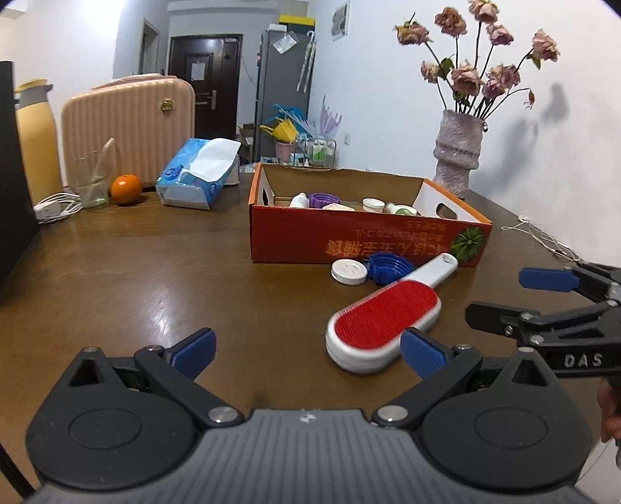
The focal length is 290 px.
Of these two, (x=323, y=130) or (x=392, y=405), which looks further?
(x=323, y=130)

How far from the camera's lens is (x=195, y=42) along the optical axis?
339.9 cm

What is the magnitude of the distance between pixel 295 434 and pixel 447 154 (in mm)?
801

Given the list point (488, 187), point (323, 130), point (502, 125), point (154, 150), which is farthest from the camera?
point (323, 130)

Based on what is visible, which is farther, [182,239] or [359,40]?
[359,40]

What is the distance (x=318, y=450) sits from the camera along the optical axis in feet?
0.157

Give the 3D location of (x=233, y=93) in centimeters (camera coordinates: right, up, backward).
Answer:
(-122.5, 267.6, -405.0)

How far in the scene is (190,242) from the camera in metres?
0.368

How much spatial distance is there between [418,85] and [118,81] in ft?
4.072

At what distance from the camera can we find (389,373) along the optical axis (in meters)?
0.215

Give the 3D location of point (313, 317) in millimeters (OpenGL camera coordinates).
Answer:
(4, -55, -267)

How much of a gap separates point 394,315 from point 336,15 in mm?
2631

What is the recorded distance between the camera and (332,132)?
7.397 feet

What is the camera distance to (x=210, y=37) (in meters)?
3.427

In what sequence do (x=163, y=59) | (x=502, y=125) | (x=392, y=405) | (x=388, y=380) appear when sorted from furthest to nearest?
(x=163, y=59) → (x=502, y=125) → (x=388, y=380) → (x=392, y=405)

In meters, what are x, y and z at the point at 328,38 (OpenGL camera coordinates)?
(0.178, 2.051, -2.130)

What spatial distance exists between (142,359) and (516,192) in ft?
3.144

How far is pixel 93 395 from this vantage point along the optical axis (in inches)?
2.10

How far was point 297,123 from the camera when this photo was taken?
2511 mm

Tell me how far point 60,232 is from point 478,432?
0.563 meters

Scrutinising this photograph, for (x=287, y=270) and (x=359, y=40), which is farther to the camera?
(x=359, y=40)

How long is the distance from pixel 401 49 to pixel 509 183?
3.281ft

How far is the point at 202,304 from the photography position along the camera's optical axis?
0.875 ft
